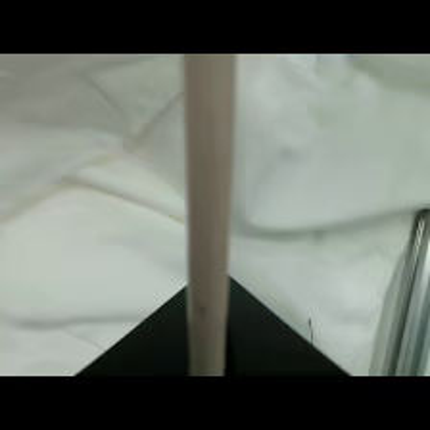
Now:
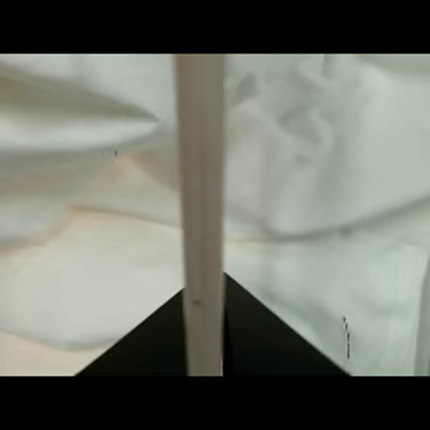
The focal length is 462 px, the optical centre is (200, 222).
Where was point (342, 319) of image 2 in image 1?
[308, 322]
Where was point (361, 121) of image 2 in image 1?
[348, 127]
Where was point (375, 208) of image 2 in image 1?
[352, 214]
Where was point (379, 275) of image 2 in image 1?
[347, 280]
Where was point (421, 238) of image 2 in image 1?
[390, 249]
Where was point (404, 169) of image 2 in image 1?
[383, 179]
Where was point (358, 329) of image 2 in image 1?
[321, 331]
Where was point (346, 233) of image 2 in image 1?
[321, 235]
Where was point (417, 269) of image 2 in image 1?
[383, 278]
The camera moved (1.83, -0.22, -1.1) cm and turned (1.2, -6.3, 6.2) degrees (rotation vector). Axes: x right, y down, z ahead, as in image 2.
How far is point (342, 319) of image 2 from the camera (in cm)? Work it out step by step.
Match in image 1: (308, 322)
Lens distortion: small
Corrected for the turn = (308, 322) rotated by (-1.2, 6.3, -6.2) degrees = (375, 320)
Shift in x = 375 - 342 = 33 px
Pixels from centre = 375 - 200 = 175 px
Depth = (focal length * move right - pixels from centre * move ahead) / shift = (462 * 1.83 - 175 * (-1.1)) / 33 = (845.46 - (-192.5)) / 33 = 1037.96 / 33 = 31.5 cm
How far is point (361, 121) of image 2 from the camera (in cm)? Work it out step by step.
Match in image 1: (348, 127)
Lens distortion: small
Corrected for the turn = (348, 127) rotated by (-1.2, 6.3, -6.2) degrees = (394, 115)
Shift in x = 394 - 361 = 33 px
Pixels from centre = 394 - 200 = 194 px
Depth = (focal length * move right - pixels from centre * move ahead) / shift = (462 * 1.83 - 194 * (-1.1)) / 33 = (845.46 - (-213.4)) / 33 = 1058.86 / 33 = 32.1 cm
